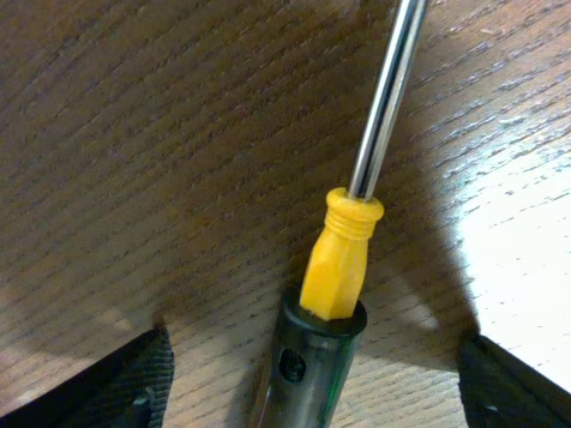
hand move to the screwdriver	0.1 inches to the right, 0.9 inches up and 0.5 inches back
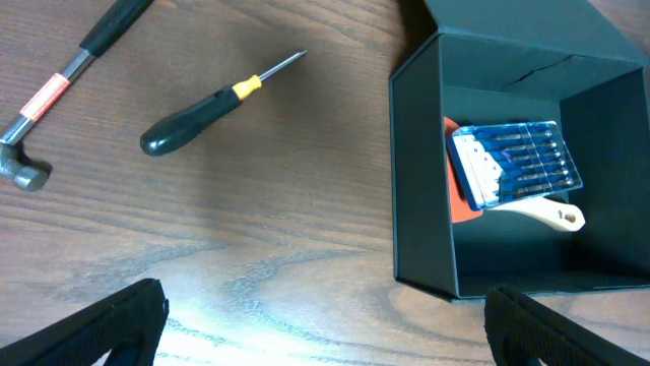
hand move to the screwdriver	4.3 inches to the left, 0.1 inches up and 6.1 inches forward
